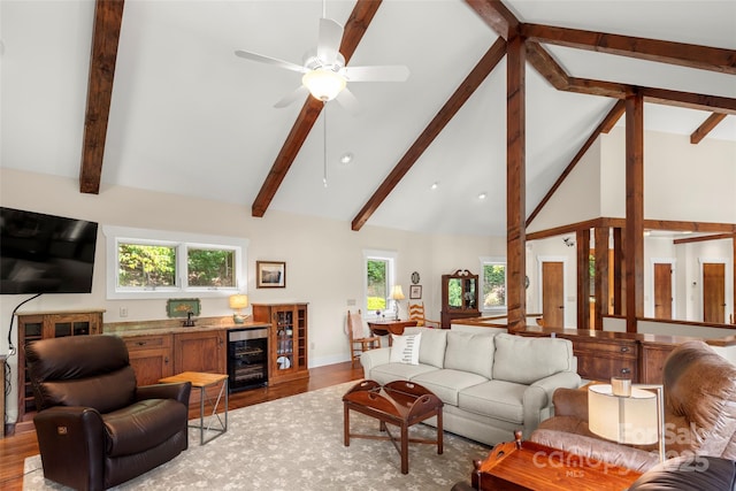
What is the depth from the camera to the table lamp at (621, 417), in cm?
142.2
